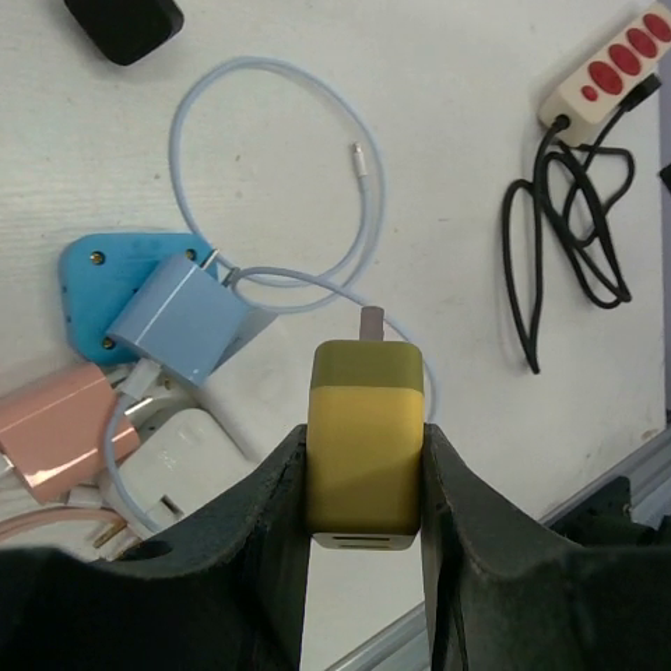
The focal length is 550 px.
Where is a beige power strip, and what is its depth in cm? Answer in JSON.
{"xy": [592, 91], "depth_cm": 45.6}
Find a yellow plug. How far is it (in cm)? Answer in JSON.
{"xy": [365, 413], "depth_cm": 12.3}
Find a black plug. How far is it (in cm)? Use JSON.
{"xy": [129, 28], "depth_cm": 21.7}
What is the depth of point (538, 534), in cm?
7.6
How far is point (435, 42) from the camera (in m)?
0.38
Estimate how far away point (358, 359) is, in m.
0.13
